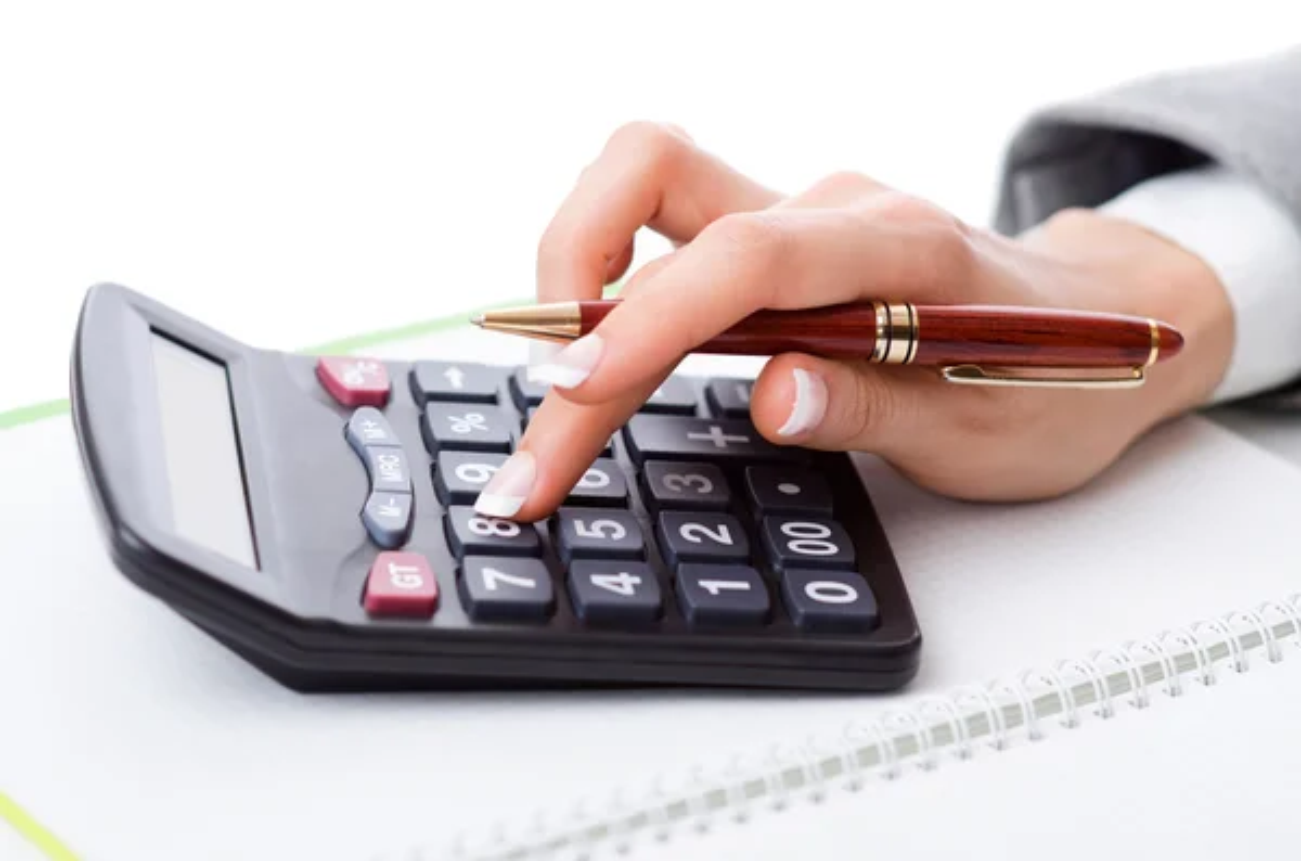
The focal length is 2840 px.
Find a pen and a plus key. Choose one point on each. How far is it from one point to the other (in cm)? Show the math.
Pen: at (916, 339), depth: about 51.9 cm
Plus key: at (699, 441), depth: about 54.4 cm
Offset in the image plane: about 4.3 cm
Depth offset = 54.4 - 51.9 = 2.5 cm
Total distance = sqrt(offset in the image plane^2 + depth offset^2) = sqrt(4.3^2 + 2.5^2) = 5.0 cm
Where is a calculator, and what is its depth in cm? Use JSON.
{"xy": [456, 584], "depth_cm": 48.1}
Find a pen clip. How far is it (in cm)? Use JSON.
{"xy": [1044, 376], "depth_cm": 53.7}
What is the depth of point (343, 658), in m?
0.467
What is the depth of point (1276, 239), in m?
0.625
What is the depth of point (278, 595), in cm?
46.5
